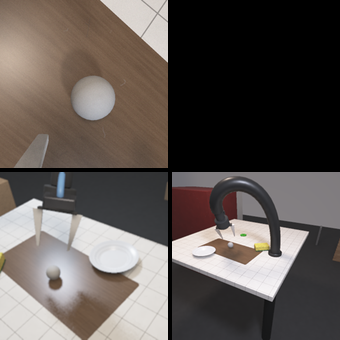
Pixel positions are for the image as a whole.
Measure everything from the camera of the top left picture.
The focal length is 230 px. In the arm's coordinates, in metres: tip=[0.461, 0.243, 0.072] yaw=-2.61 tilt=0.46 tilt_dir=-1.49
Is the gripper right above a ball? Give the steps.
Ball: pixel (93, 97)
Going straight down, the gripper lands at: (80, 121)
Error right in the picture ≈ 0.001 m
Error up in the picture ≈ 0.025 m
Picture right, in the arm's axes = (cos(yaw), sin(yaw)) = (cos(-2.61), sin(-2.61)) = (-0.862, -0.507)
Picture up, in the arm's axes = (-sin(yaw), cos(yaw)) = (0.507, -0.862)
Move = error right × picture right + error up × picture up = 0.001 × (-0.862, -0.507) + 0.025 × (0.507, -0.862) = (0.012, -0.022) m
Target = tip + move = (0.461, 0.243) + (0.012, -0.022) = (0.473, 0.221) m
Distance to move = √(0.012² + (-0.022)²) = 0.025 m
Lined up (within 0.02 m)? 0.025 ≥ 0.02, so no
